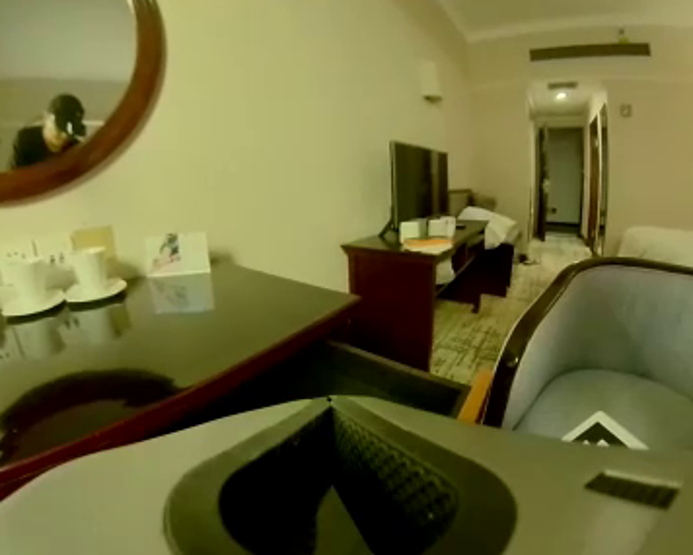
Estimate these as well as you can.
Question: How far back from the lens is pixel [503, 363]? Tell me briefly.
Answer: Around 62.4 centimetres.

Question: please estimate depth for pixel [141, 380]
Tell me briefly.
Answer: Roughly 29.9 centimetres from the viewpoint.

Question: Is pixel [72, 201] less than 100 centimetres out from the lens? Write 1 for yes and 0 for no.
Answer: 1

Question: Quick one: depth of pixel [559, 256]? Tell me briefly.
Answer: Depth: 352.2 centimetres.

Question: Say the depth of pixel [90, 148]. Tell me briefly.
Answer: Close to 52.4 centimetres.

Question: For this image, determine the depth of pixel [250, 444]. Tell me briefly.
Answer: It's 6.9 centimetres away.

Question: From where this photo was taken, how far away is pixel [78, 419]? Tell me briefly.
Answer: Its depth is about 22.1 centimetres.

